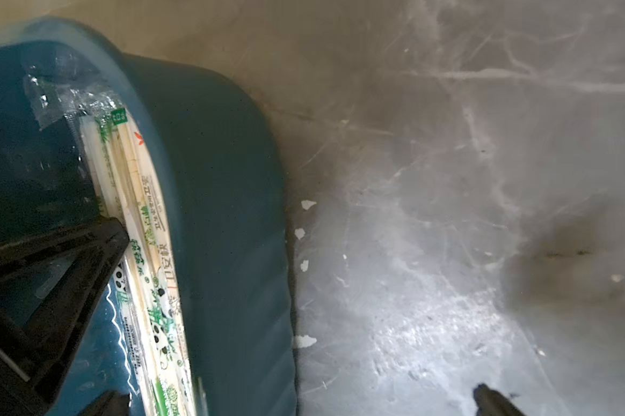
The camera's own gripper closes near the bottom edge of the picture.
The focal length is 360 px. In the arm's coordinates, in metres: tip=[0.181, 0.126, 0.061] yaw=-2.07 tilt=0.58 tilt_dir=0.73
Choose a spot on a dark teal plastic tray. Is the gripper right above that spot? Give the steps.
Dark teal plastic tray: at (14, 184)
Spot straight below the gripper: (365, 304)
Gap right in the picture: about -0.170 m
Gap up in the picture: about 0.032 m
Picture right, in the arm's axes = (cos(yaw), sin(yaw)) = (cos(-2.07), sin(-2.07)) = (-0.479, -0.878)
Picture up, in the arm's axes = (-sin(yaw), cos(yaw)) = (0.878, -0.479)
Move = gap right * picture right + gap up * picture up = -0.170 * (-0.479, -0.878) + 0.032 * (0.878, -0.479) = (0.110, 0.134) m
Goal = tip + move = (0.181, 0.126) + (0.110, 0.134) = (0.291, 0.260) m
Distance to move = sqrt(0.110^2 + 0.134^2) = 0.173 m
Lined up (within 0.02 m)? 0.173 >= 0.02, so no
